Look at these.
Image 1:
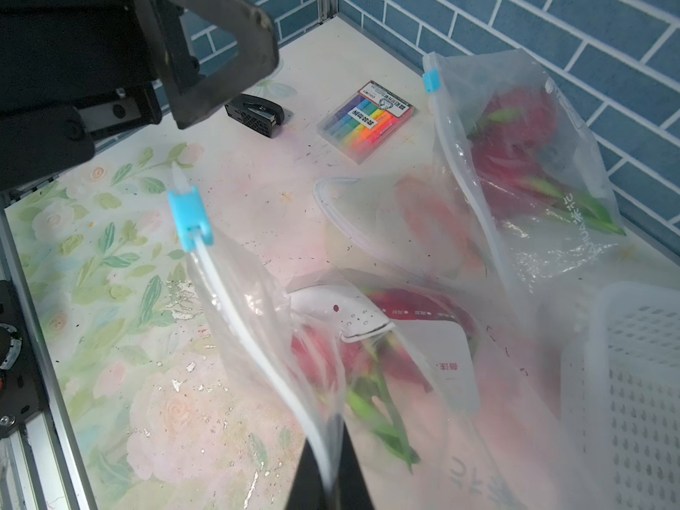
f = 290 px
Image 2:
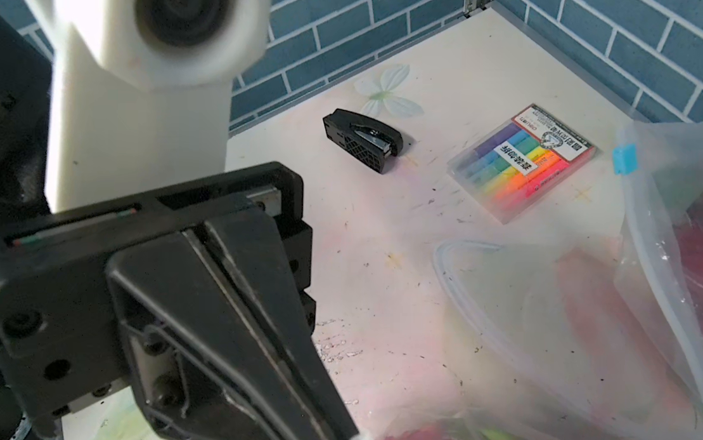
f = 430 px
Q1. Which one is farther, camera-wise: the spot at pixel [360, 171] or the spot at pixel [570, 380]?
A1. the spot at pixel [360, 171]

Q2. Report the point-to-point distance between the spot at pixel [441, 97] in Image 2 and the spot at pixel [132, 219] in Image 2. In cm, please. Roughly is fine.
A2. about 54 centimetres

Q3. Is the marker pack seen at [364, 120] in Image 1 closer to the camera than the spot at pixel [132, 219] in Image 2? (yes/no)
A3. no

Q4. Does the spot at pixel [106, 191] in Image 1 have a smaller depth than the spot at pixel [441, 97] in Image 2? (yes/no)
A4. yes

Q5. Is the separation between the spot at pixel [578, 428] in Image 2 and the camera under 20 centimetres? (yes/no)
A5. no

